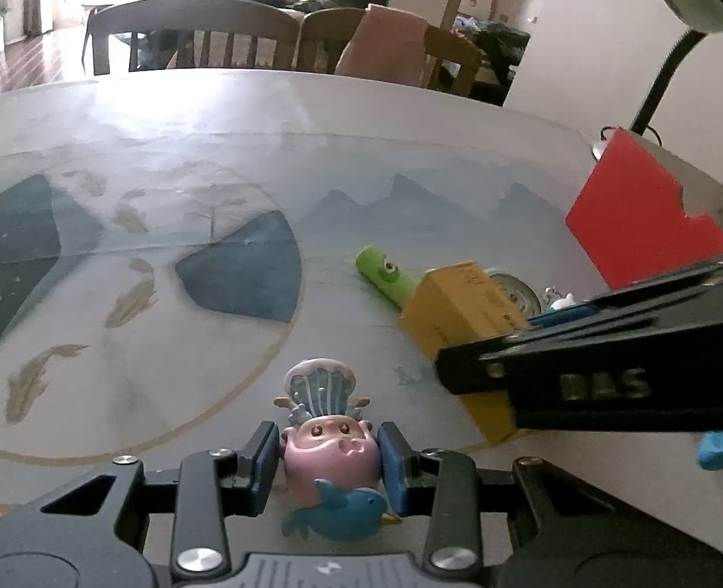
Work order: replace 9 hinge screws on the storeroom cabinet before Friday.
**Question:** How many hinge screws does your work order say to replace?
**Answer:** The work order says to replace 9 hinge screws.

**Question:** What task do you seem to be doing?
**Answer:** Picking up a small toy figurine.

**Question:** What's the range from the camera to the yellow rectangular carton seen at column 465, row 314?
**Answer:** Around 16.0cm.

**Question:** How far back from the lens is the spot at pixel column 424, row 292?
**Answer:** Around 17.5cm.

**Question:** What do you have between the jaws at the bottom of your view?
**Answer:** A small pink figurine with a blue bird-like shape at its front is between the jaws.

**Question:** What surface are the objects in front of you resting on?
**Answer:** They are on a pale table covering decorated with fish and mountain designs.

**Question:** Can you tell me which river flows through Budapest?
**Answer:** The Danube flows through Budapest.

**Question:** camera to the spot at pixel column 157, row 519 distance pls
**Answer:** Around 12.9cm.

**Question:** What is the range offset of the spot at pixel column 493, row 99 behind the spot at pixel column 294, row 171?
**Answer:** Around 278.5cm.

